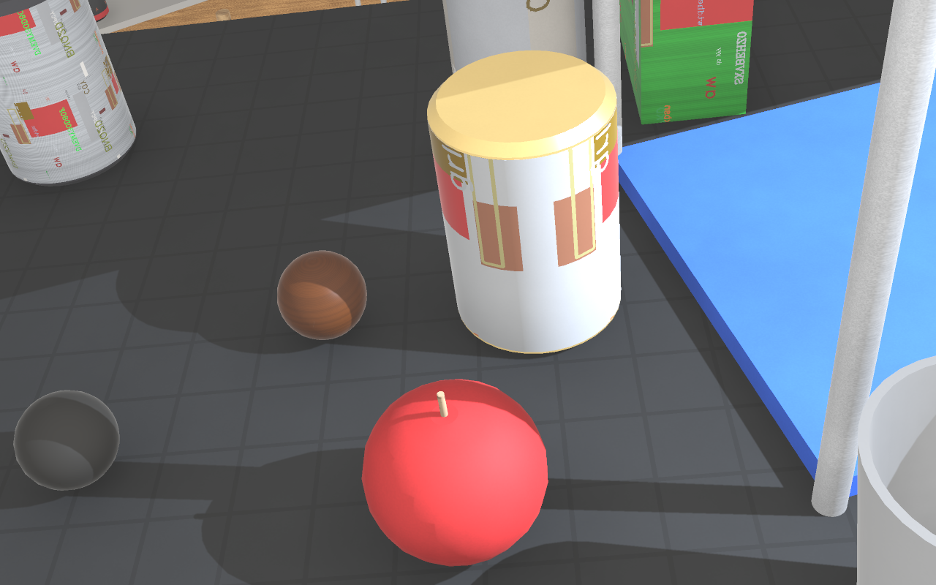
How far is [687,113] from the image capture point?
581 mm

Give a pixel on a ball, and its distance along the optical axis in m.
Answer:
(322, 295), 0.460 m

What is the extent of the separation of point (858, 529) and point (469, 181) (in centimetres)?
18.5

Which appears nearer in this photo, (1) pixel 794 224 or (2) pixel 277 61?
(1) pixel 794 224

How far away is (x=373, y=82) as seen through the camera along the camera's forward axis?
2.135 ft

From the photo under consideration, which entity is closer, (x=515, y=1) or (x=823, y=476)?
(x=823, y=476)

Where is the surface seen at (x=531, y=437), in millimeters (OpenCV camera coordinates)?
(22, 50, 371)

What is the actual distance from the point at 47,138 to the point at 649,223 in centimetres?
32.4

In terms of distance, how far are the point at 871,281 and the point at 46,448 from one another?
0.302m

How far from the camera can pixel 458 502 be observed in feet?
1.154

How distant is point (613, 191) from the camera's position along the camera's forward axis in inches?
16.93

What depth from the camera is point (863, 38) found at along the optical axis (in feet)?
2.054

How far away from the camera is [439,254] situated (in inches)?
20.61

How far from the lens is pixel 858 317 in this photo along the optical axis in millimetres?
324

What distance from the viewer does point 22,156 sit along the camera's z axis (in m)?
0.590

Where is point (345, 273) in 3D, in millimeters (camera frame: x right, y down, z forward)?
(-53, -8, 467)

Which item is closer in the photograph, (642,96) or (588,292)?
(588,292)

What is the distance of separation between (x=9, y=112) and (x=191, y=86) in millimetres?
129
